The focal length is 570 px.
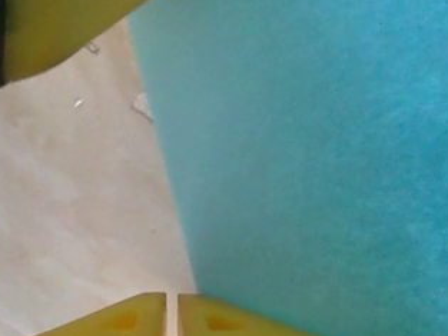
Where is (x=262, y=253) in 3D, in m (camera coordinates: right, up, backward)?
(0.006, -0.014, -0.094)

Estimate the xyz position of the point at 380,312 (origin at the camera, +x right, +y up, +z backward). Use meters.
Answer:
(0.023, -0.021, -0.089)

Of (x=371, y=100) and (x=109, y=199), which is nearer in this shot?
(x=371, y=100)

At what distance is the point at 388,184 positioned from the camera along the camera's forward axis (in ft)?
0.263

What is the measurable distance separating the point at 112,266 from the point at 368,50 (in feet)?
0.214

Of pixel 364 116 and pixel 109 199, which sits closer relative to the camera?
pixel 364 116

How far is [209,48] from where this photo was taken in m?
0.084

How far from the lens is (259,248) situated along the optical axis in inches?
3.70

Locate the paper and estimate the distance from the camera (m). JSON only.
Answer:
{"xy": [385, 118], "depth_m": 0.077}

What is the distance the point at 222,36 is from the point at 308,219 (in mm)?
30

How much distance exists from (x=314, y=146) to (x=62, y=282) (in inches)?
2.62

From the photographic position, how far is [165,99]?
0.299 ft

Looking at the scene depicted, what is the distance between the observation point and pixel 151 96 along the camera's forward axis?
0.092 meters

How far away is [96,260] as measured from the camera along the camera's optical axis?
0.113 meters

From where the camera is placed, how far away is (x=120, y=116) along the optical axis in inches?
3.79

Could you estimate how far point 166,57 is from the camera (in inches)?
3.46
